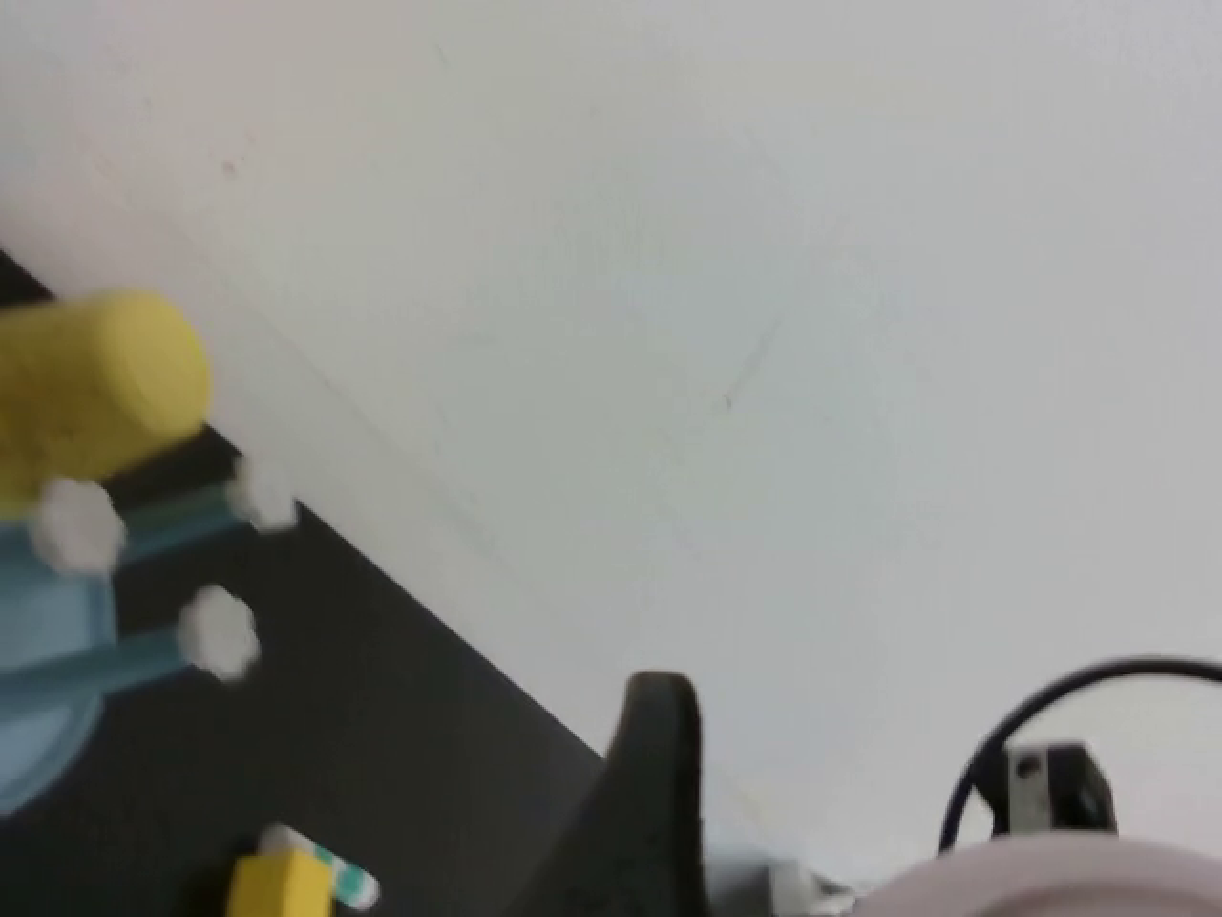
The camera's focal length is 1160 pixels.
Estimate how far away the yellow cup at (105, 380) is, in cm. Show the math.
Actual size ≈ 6.8 cm
Edges: (105, 293), (105, 478)
Size in pixels = 478 − 293 = 185 px
Distance from the camera = focal length × actual size ÷ size in pixels = 1160 × 6.8 ÷ 185 = 42.6 cm
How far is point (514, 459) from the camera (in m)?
0.671
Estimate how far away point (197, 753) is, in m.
0.581
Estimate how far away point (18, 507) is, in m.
0.425
